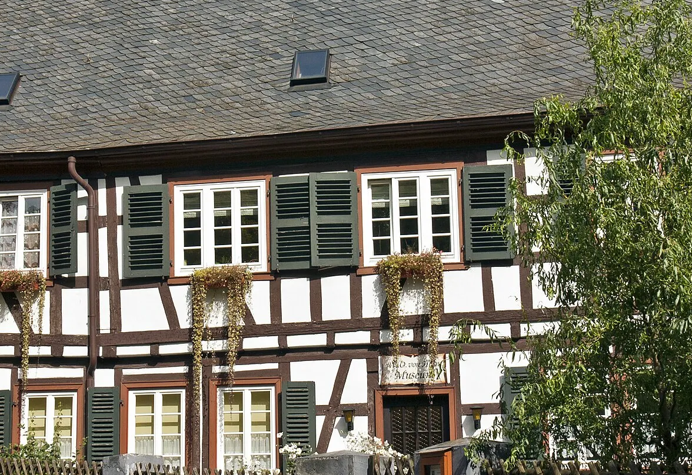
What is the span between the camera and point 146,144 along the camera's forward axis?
58.5 ft

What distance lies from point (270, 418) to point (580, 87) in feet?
20.1

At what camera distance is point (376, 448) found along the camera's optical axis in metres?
14.7

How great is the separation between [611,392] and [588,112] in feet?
7.83

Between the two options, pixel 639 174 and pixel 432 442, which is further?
pixel 432 442

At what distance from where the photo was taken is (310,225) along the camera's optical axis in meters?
17.4

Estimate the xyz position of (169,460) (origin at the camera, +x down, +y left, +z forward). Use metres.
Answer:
(2.92, 2.31, 16.74)

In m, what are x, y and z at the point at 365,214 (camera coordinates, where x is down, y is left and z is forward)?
(-0.32, -0.27, 17.43)

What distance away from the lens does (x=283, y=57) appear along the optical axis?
64.7 ft

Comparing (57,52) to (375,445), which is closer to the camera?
(375,445)

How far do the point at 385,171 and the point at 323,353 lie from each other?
2597mm

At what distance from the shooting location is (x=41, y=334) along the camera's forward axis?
18.0 metres

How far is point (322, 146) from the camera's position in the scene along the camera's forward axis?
17509 millimetres

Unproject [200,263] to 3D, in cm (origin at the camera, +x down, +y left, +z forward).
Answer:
(36, 203, 1783)

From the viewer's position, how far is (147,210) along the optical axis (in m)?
17.9

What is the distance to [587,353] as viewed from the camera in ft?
30.8

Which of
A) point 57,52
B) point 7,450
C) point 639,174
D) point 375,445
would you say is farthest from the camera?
point 57,52

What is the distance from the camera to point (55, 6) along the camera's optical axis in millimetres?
22282

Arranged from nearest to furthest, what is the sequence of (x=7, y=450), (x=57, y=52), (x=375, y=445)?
(x=375, y=445) < (x=7, y=450) < (x=57, y=52)

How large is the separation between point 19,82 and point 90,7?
8.40 ft

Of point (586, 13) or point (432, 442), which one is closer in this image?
point (586, 13)

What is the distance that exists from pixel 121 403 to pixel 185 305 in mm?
1638

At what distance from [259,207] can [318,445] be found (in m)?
3.35
